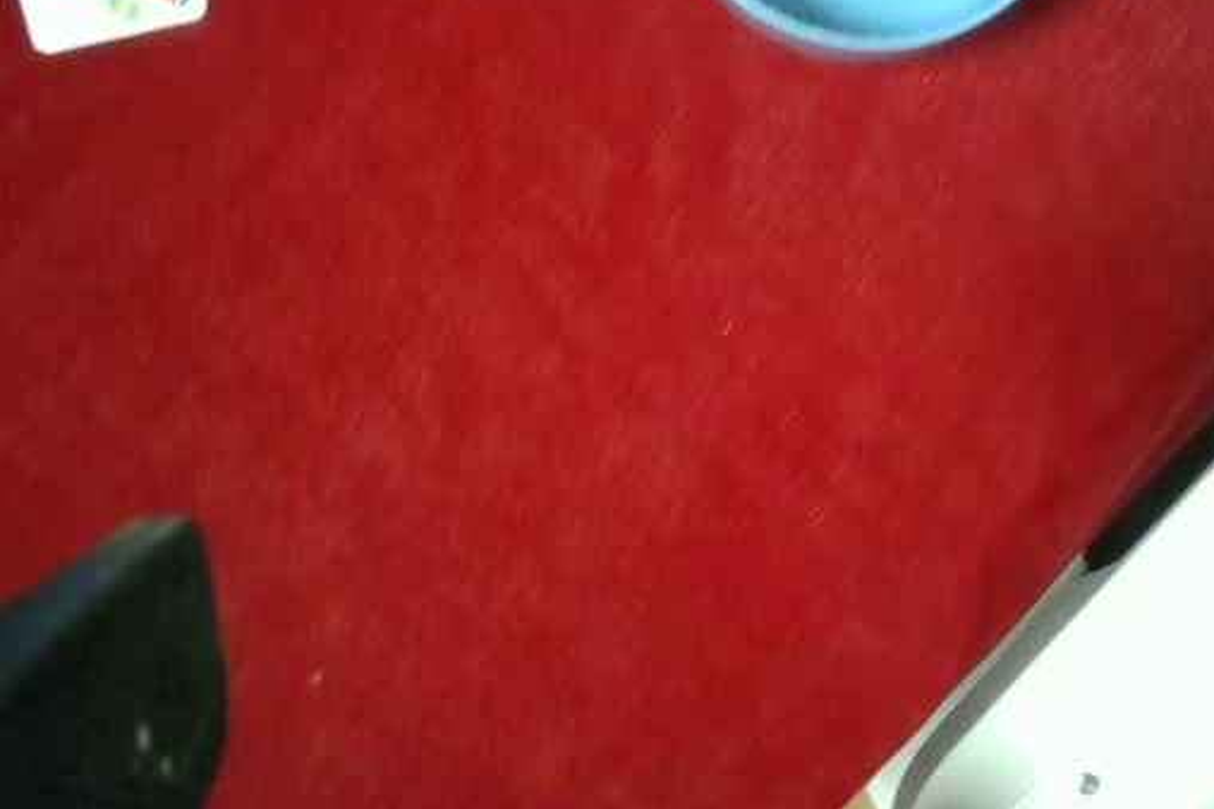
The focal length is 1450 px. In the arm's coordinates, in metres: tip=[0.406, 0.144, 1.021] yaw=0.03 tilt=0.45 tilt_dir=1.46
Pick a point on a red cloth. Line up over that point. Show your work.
Red cloth: at (635, 384)
Where the gripper would land: (724, 390)
Offset right in the picture ≈ -0.026 m
Offset up in the picture ≈ 0.002 m
Picture right, in the arm's axes = (cos(yaw), sin(yaw)) = (cos(0.03), sin(0.03)) = (1.000, 0.030)
Picture up, in the arm's axes = (-sin(yaw), cos(yaw)) = (-0.030, 1.000)
Move = offset right × picture right + offset up × picture up = -0.026 × (1.000, 0.030) + 0.002 × (-0.030, 1.000) = (-0.026, 0.001) m
New position = tip + move = (0.406, 0.144) + (-0.026, 0.001) = (0.380, 0.145) m
Distance to move = √((-0.026)² + 0.001²) = 0.026 m
Lined up already (within 0.02 m)? 0.026 ≥ 0.02, so no
